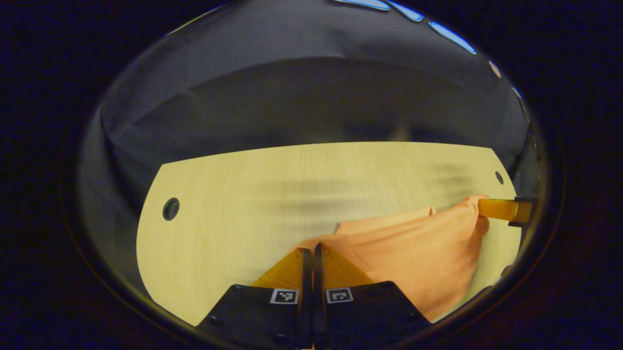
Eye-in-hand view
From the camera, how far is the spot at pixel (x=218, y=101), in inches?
8.9 inches
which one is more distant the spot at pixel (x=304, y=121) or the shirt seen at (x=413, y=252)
The spot at pixel (x=304, y=121)
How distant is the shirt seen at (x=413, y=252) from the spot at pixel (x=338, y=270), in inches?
6.0 inches
